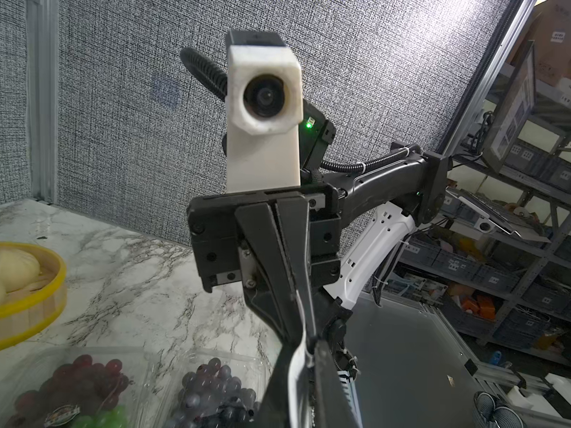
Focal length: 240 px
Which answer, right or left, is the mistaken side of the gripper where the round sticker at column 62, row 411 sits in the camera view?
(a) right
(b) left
a

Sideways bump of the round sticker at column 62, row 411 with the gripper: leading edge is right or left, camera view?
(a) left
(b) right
a

